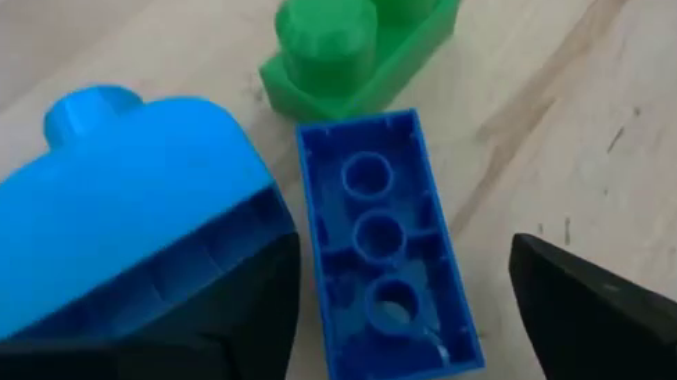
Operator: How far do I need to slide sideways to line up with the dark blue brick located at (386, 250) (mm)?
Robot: left by 6 millimeters
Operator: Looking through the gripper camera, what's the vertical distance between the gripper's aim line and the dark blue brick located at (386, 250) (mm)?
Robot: up by 3 millimeters
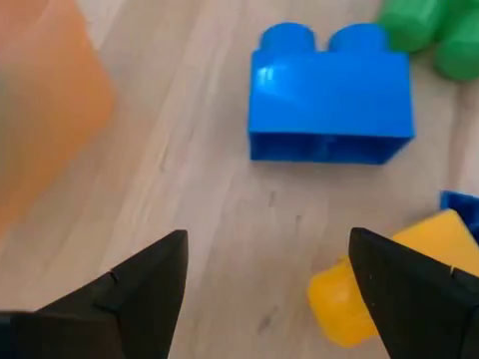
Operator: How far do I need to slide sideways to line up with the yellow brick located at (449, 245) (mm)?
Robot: right by 62 millimeters
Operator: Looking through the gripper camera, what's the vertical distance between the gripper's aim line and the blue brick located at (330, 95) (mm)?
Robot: up by 44 millimeters
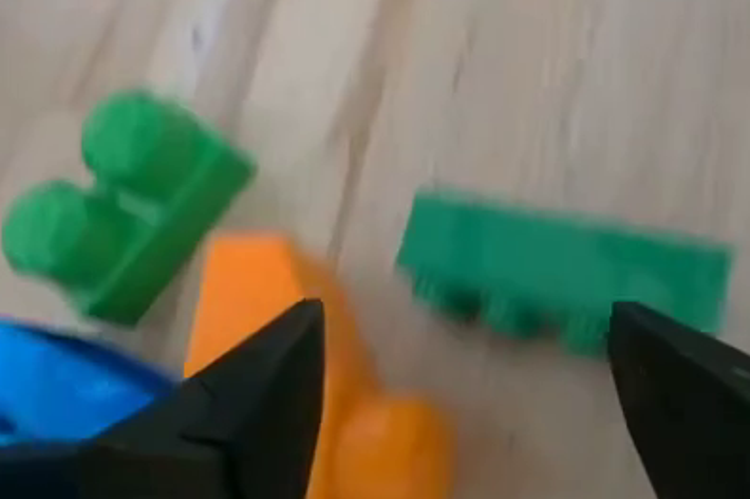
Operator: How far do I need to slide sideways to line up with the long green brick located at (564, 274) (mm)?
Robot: right by 19 millimeters
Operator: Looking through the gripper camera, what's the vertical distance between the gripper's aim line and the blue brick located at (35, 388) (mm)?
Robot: down by 31 millimeters
